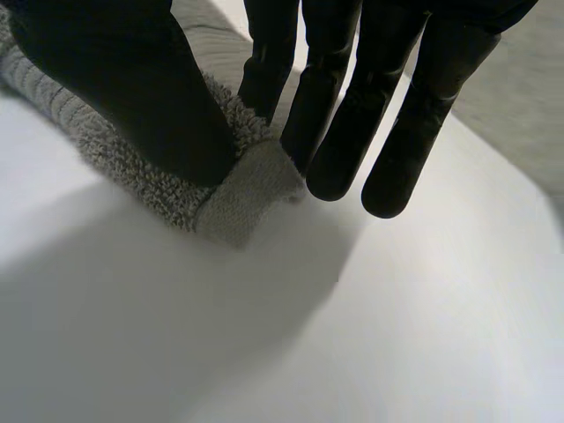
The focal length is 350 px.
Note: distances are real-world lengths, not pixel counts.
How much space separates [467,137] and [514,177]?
0.310ft

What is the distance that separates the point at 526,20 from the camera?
46.8 cm

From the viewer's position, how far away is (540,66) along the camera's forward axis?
481mm

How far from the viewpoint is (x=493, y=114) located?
0.530 m

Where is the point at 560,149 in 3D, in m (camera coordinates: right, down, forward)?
(0.417, -0.088, 0.510)

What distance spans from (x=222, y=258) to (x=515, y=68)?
1.696ft

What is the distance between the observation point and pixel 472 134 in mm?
535

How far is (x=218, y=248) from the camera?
0.753 feet

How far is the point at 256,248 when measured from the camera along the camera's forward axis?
0.244 m

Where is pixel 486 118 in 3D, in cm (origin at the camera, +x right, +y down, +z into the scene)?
(32.4, -14.0, 53.6)

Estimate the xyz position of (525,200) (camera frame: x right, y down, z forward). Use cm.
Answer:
(35.5, -1.2, 49.5)

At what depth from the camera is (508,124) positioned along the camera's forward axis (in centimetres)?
52.7

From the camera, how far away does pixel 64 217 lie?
197 mm

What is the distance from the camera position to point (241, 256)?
23.6 cm
